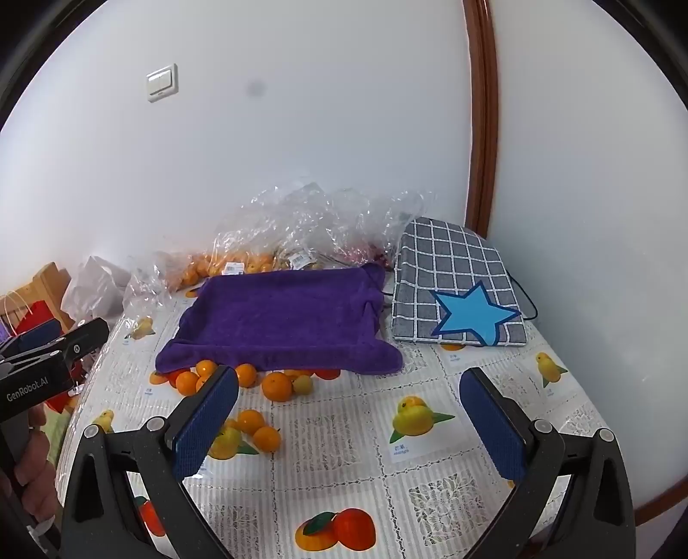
Weighing point x=169, y=400 against point x=332, y=216 for camera distance, the nearer is point x=169, y=400.
Measured in 3D, the distance from point x=249, y=237 to point x=332, y=216 is 20.5 cm.
In camera coordinates, point x=372, y=223 has a depth of 50.8 cm.
